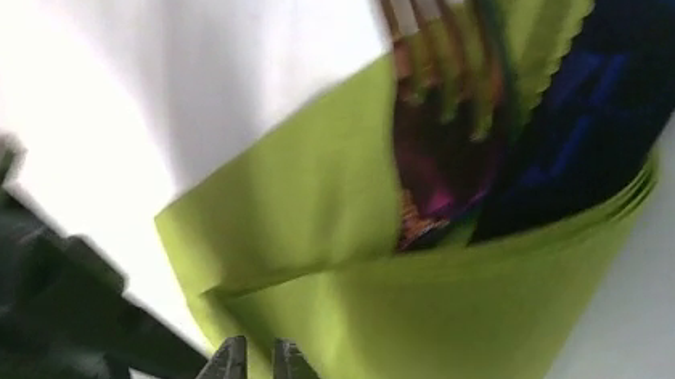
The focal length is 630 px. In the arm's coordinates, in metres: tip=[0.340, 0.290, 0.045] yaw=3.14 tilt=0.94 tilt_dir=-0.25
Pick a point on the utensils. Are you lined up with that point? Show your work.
Utensils: at (450, 98)
Where the gripper would land, going straight down: (333, 307)
Offset right in the picture ≈ 0.022 m
Offset up in the picture ≈ 0.063 m
Picture right, in the arm's axes = (cos(yaw), sin(yaw)) = (cos(3.14), sin(3.14)) = (-1.000, 0.002)
Picture up, in the arm's axes = (-sin(yaw), cos(yaw)) = (-0.002, -1.000)
Move = offset right * picture right + offset up * picture up = 0.022 * (-1.000, 0.002) + 0.063 * (-0.002, -1.000) = (-0.022, -0.063) m
New position = tip + move = (0.340, 0.290) + (-0.022, -0.063) = (0.318, 0.227) m
Length of the move = sqrt((-0.022)^2 + (-0.063)^2) = 0.067 m
Lined up (within 0.02 m)? 0.067 >= 0.02, so no
